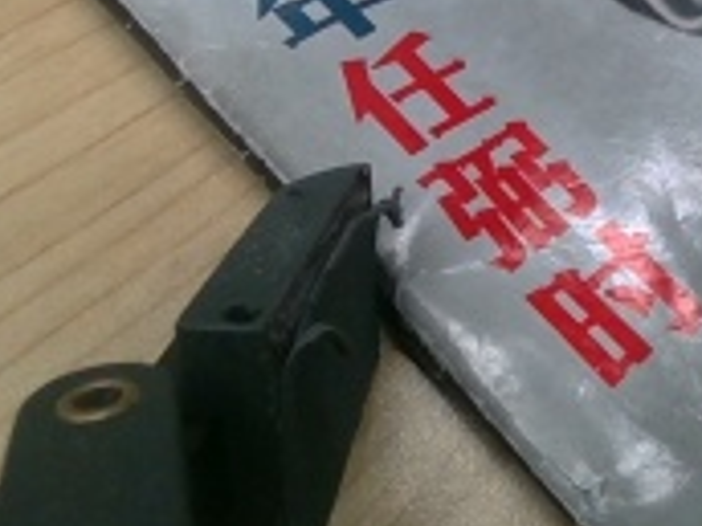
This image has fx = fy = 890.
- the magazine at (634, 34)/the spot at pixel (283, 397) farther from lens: The magazine at (634, 34).
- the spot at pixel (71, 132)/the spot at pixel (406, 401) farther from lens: The spot at pixel (71, 132).
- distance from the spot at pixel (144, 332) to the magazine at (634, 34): 8 cm.
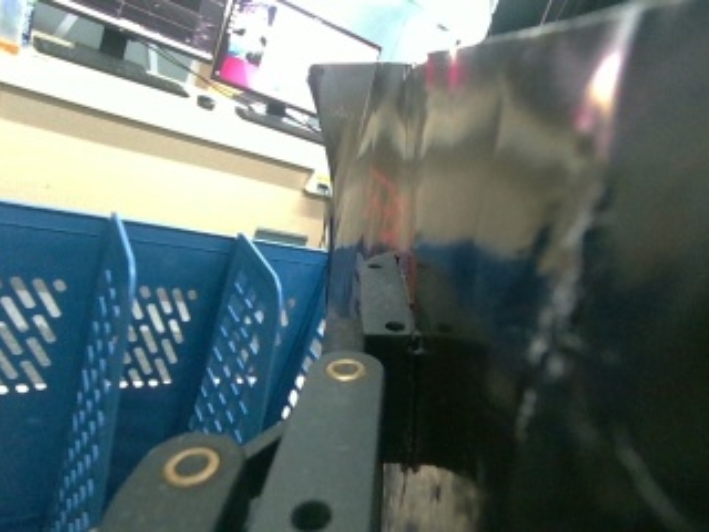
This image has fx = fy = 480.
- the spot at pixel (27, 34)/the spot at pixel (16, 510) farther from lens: The spot at pixel (27, 34).
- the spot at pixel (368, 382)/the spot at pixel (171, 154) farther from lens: The spot at pixel (171, 154).
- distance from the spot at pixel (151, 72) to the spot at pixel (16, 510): 178 cm.
